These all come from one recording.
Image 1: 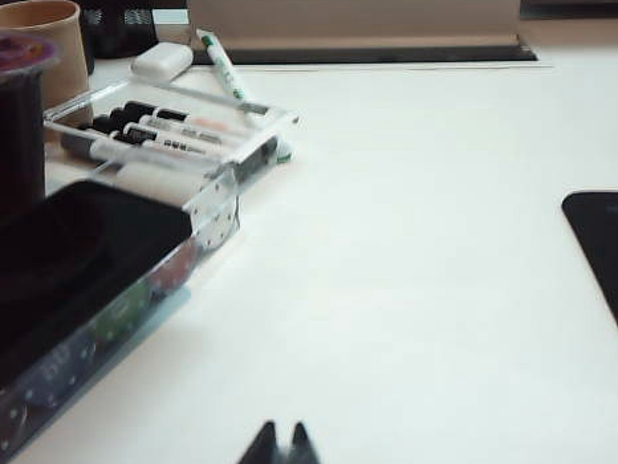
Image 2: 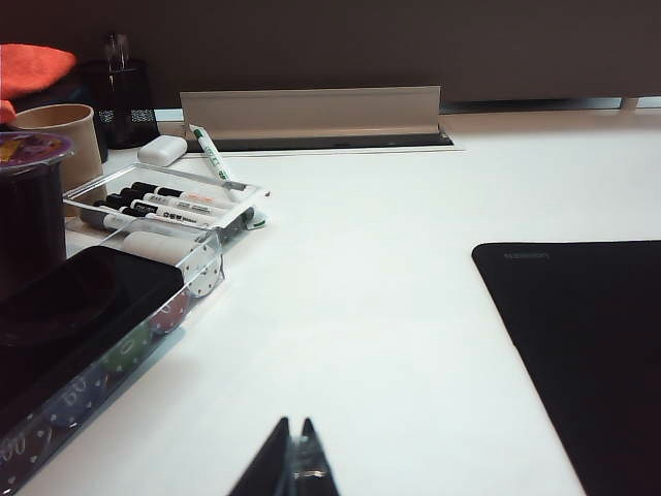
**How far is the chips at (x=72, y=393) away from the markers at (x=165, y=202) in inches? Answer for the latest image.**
9.6 inches

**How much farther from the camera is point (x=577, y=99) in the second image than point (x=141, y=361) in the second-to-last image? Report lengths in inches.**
17.8 inches

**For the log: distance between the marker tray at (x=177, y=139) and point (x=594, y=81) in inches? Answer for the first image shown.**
15.0 inches

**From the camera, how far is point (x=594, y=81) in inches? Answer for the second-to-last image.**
21.3 inches

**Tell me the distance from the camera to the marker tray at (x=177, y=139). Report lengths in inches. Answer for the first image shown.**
17.2 inches

